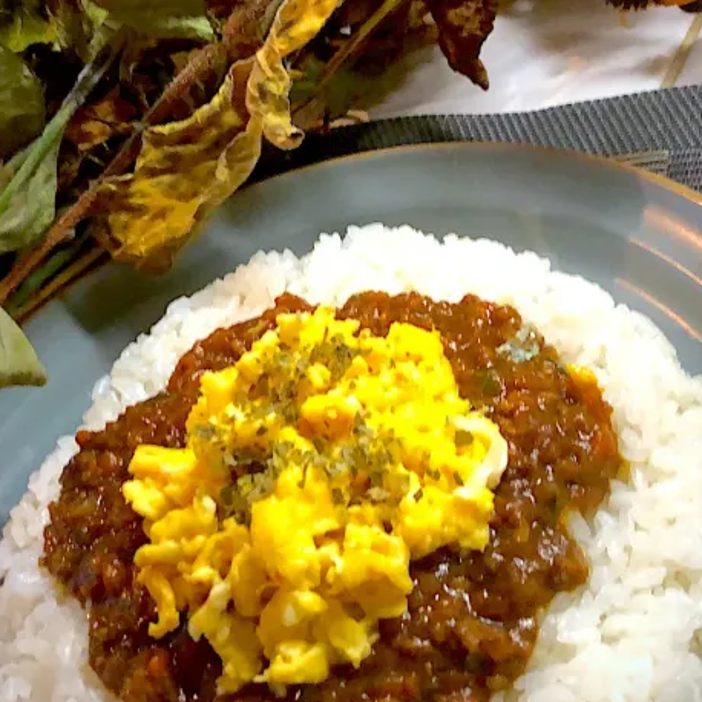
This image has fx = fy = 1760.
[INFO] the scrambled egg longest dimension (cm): 9
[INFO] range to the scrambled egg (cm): 37
